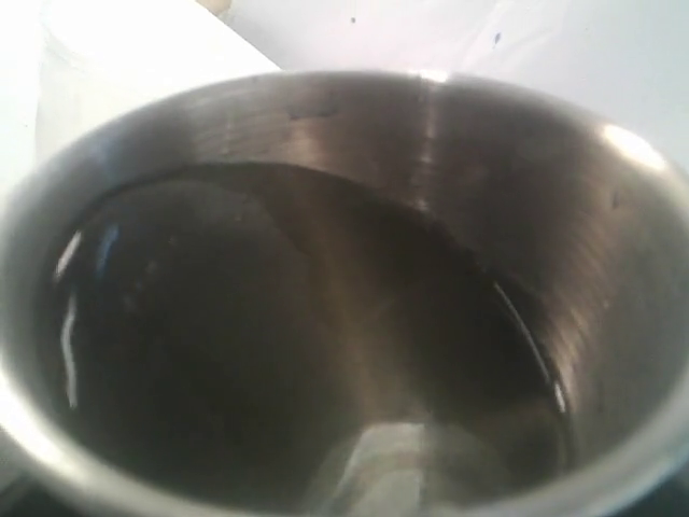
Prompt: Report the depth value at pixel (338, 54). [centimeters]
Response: Roughly 69 centimeters.

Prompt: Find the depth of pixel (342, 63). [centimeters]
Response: Estimated at 69 centimeters.

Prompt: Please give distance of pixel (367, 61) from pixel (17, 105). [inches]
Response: roughly 15 inches

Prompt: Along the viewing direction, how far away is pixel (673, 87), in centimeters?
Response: Pixel (673, 87) sits about 51 centimeters away.

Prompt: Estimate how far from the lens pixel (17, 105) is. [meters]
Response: Depth: 0.44 meters.

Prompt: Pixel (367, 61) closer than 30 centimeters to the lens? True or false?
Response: False

